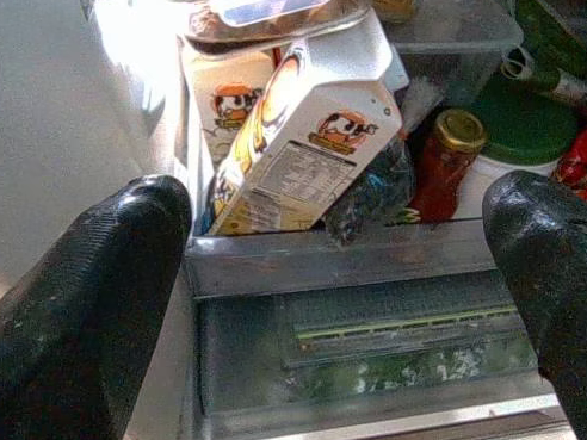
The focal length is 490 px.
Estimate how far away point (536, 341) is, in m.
0.08
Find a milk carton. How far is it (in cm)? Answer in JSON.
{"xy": [303, 141], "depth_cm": 31.1}
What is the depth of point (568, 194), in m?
0.09
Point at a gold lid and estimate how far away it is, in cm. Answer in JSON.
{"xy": [461, 129], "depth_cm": 34.9}
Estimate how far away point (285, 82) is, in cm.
31.5
